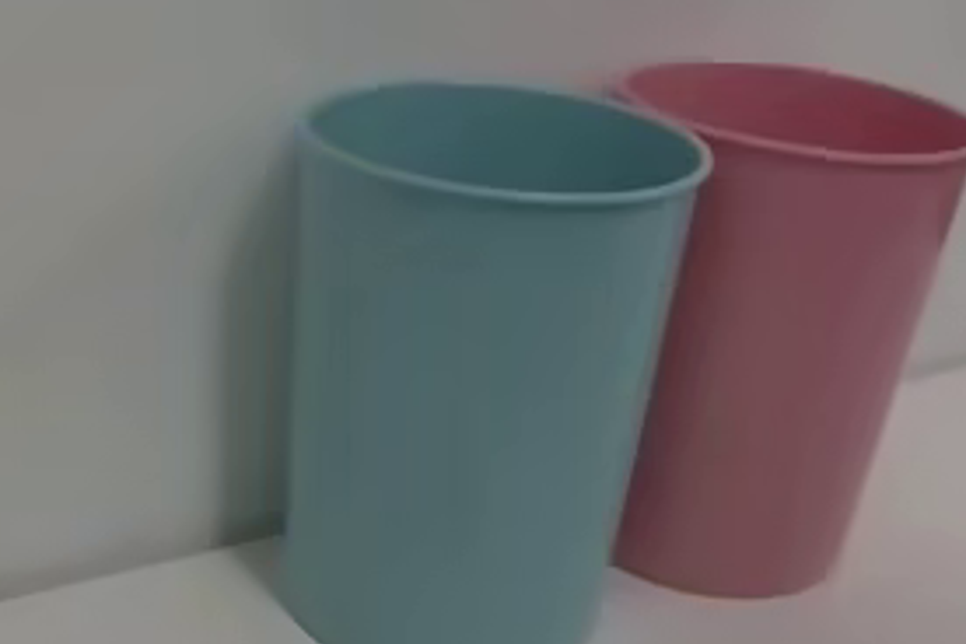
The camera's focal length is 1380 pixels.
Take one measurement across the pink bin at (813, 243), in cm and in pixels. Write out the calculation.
True size ≈ 25.8 cm
Edge pixels: (799, 71), (799, 589)
Size in the image = 589 - 71 = 518 px
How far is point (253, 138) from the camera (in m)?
0.58
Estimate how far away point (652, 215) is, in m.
0.49
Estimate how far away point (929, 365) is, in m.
0.90
